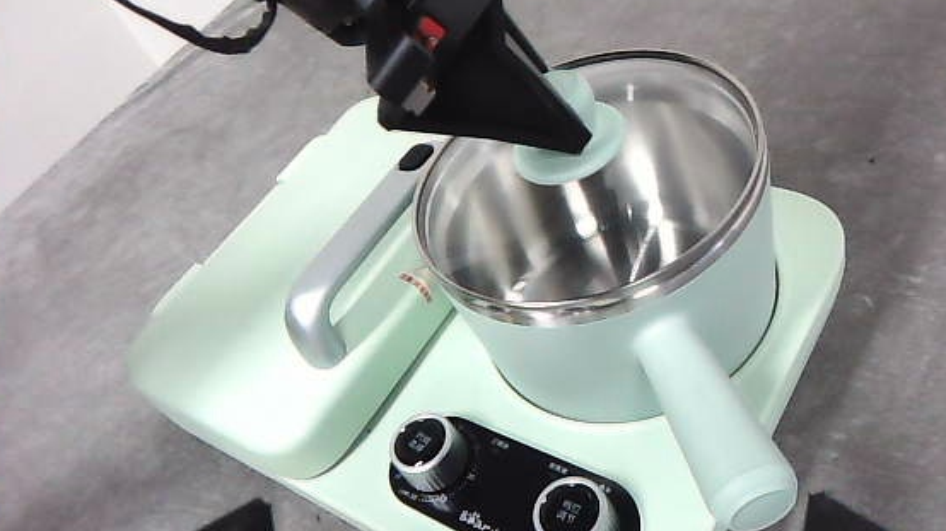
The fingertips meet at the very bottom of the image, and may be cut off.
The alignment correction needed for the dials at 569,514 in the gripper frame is 1.3 centimeters to the right and 11.3 centimeters down.
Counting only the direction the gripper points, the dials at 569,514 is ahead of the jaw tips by 16.8 centimeters.
